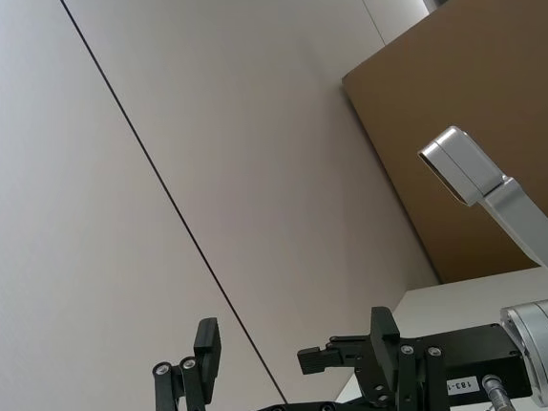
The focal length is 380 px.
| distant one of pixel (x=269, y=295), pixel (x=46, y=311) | pixel (x=269, y=295) |
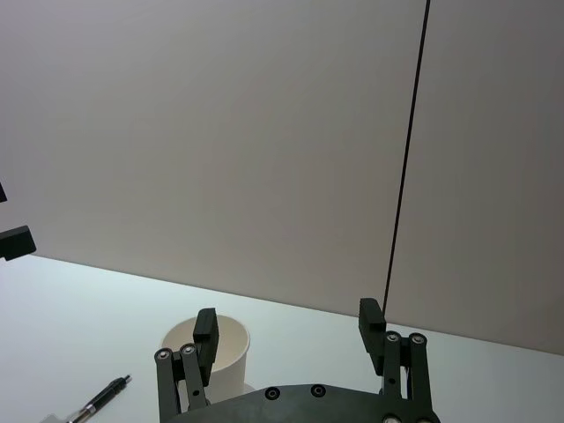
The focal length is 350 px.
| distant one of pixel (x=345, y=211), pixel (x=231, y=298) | pixel (x=231, y=298) |
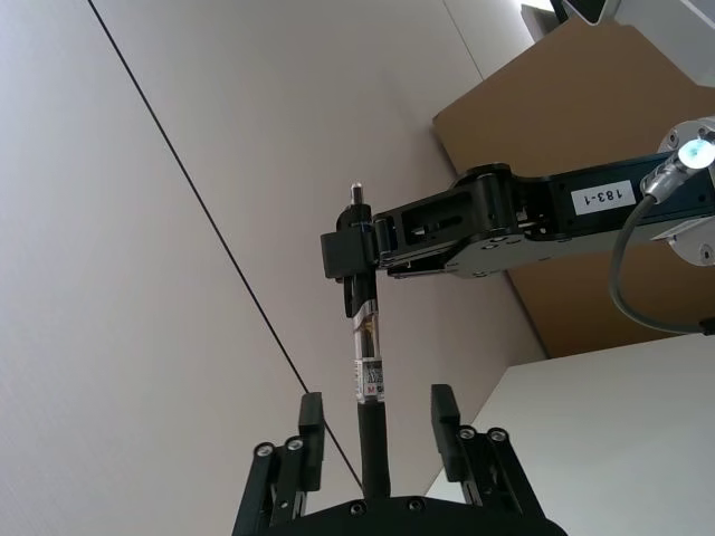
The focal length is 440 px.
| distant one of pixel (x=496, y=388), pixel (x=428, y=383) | pixel (x=496, y=388) |
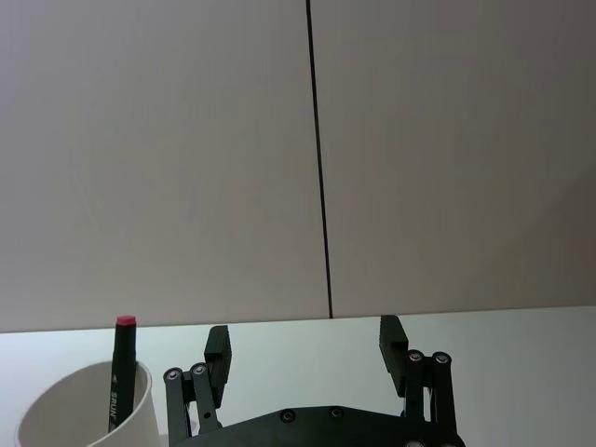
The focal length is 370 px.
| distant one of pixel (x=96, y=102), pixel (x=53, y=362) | pixel (x=53, y=362) |
